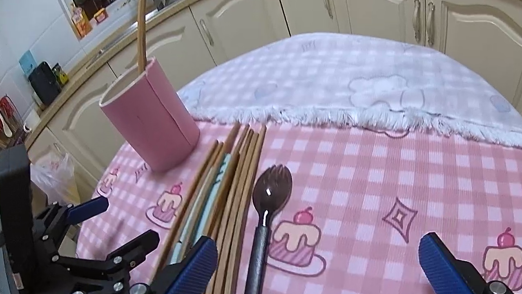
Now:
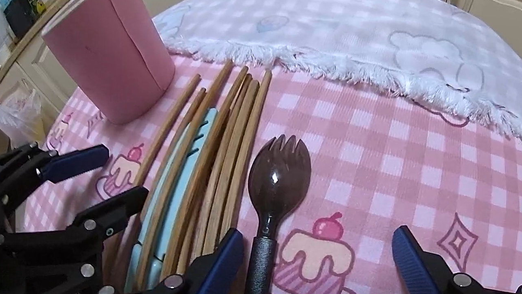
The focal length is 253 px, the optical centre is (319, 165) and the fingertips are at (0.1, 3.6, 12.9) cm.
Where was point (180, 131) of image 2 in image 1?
[206, 171]
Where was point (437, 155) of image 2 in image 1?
[380, 160]
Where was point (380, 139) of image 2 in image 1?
[338, 157]
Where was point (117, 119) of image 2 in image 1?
[161, 168]
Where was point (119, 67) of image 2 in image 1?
[160, 130]
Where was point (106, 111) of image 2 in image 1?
[152, 163]
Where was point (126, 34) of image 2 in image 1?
[163, 108]
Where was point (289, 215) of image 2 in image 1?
[278, 212]
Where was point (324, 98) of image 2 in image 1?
[300, 137]
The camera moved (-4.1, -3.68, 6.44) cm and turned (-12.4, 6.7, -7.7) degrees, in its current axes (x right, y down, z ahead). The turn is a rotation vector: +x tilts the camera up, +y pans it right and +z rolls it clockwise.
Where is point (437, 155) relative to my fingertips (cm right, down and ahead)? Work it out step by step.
Same point in image 1: (380, 160)
Lens distortion: too large to triangulate
Depth ≈ 14.0 cm
Right of the camera ≈ 7.1 cm
Down from the camera ≈ -0.6 cm
From the fingertips = (right, down, depth) - fingertips = (7.1, -0.6, 14.0) - (0.1, 3.6, 12.9) = (7.0, -4.2, 1.1) cm
Between the fingers? no
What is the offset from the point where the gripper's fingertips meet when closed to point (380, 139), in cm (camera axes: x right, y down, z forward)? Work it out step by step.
Same point in image 1: (338, 157)
Lens distortion: small
With the camera's turn undone = (338, 157) rotated by (12.4, -6.7, 7.7) degrees = (313, 102)
Parallax in x = 313 - 380 = -67 px
Pixels from centre = 313 - 319 = -6 px
Depth = (focal length · move right - pixels from centre · move ahead) / parallax = (253 · (-4.1) - (-6) · 6.44) / (-67) = (-1037.3 - (-38.64)) / (-67) = -998.66 / (-67) = 14.9 cm
Right of the camera = (x - centre x) · depth / focal length = (380 - 319) · 14.9 / 253 = 3.6 cm
Down from the camera = (y - centre y) · depth / focal length = (139 - 165) · 14.9 / 253 = -1.5 cm
From the fingertips = (right, down, depth) - fingertips = (3.6, -1.5, 14.9) - (0.1, 3.6, 12.9) = (3.5, -5.1, 2.0) cm
Between the fingers? no
